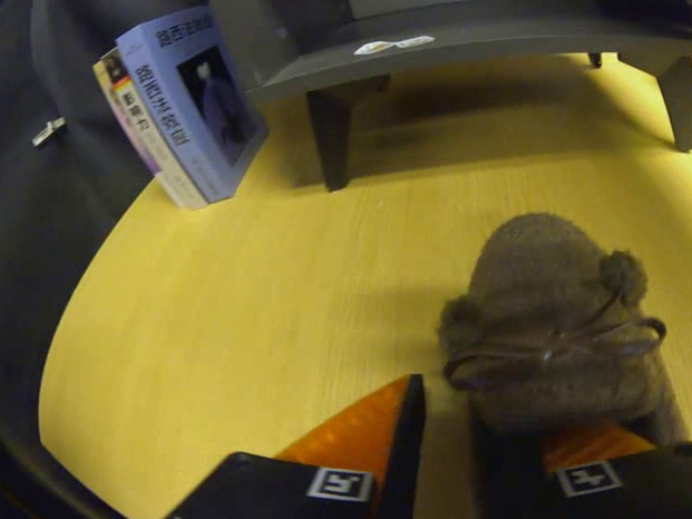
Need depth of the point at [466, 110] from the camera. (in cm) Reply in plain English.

Measured from the camera, the point at [466, 110] is 32.6 cm away.

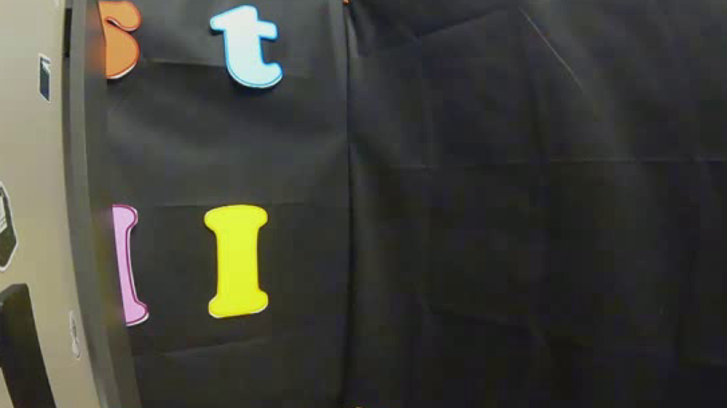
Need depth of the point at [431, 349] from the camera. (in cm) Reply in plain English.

Measured from the camera, the point at [431, 349] is 85.0 cm away.

